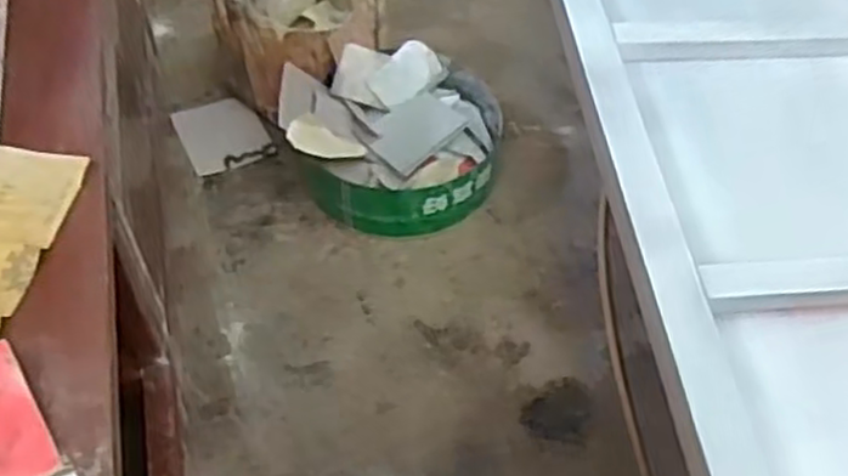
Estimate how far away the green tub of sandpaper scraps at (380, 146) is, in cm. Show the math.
Opposite edges: (276, 121), (504, 121)
Actual size: about 30.6 cm
Apparent size = 504 - 276 = 228 px
Focal length: about 900 px
Distance from the camera = focal length * actual size / apparent size = 900 * 30.6 / 228 = 120.8 cm
